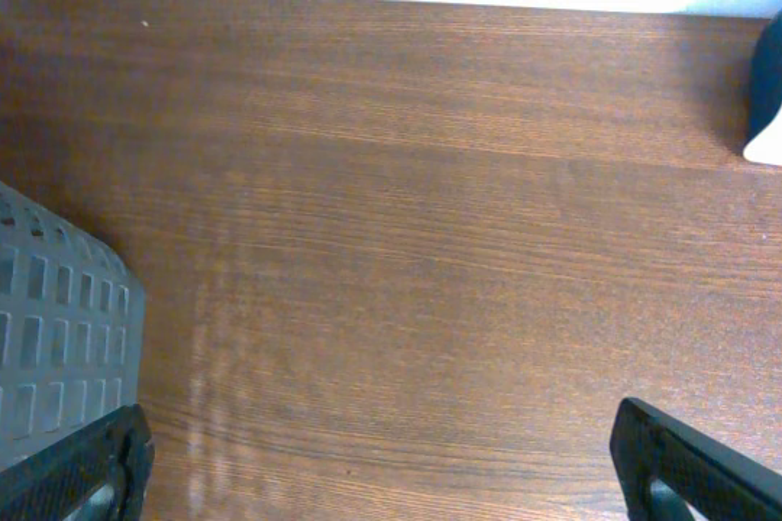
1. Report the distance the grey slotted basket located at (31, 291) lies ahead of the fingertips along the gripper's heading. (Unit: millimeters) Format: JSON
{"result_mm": 154}
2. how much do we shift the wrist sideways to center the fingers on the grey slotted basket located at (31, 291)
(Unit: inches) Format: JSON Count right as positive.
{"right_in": -7.7}
